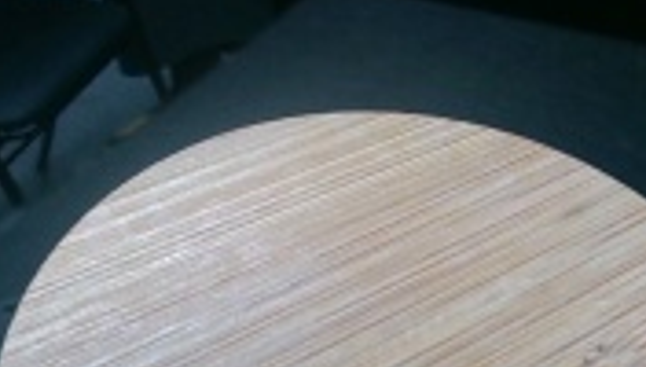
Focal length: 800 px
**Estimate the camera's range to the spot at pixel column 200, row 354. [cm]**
7.4 centimetres

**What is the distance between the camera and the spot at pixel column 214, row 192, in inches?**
3.6 inches

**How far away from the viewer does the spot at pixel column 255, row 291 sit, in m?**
0.080 metres

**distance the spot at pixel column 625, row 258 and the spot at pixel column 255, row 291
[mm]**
40 millimetres

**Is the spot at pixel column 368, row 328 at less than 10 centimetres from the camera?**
yep

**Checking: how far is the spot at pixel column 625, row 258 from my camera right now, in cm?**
8.6 centimetres

